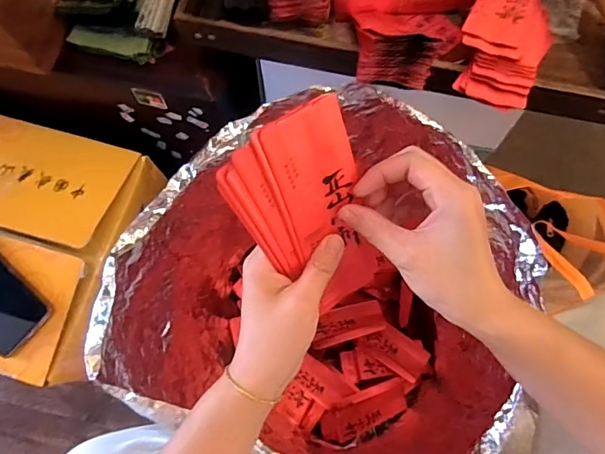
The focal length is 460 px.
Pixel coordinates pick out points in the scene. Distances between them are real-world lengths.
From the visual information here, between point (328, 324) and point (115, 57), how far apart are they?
47.9cm

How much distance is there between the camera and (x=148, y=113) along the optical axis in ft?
1.922

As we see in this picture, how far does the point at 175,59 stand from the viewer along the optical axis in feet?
1.702

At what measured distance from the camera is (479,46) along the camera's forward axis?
0.409 meters

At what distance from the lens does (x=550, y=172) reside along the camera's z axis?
95.3 centimetres

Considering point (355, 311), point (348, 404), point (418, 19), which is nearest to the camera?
point (418, 19)

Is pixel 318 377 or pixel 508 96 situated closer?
pixel 508 96

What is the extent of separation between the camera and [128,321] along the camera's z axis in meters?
0.438

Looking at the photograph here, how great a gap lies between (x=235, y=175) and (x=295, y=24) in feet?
0.949

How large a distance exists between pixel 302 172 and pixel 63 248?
0.399m

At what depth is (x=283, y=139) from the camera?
269 millimetres

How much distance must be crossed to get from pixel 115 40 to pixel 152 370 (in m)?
0.364

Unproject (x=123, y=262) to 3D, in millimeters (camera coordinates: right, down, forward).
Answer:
(-157, 32, 415)

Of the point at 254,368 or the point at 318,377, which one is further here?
the point at 318,377

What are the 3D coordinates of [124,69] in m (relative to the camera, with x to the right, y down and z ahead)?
(-0.203, -0.182, 0.543)

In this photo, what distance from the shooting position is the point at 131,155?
24.11 inches

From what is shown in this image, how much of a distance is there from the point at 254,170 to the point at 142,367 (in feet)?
0.851

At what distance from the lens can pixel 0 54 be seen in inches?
19.42

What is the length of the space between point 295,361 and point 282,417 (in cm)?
45.4

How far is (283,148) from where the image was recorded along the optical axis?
0.272m

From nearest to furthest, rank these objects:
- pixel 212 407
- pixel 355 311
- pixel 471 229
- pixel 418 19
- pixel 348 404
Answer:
pixel 471 229
pixel 212 407
pixel 418 19
pixel 348 404
pixel 355 311

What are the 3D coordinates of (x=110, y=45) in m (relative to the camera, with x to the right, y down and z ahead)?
(-0.215, -0.204, 0.530)

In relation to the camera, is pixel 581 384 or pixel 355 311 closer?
pixel 581 384
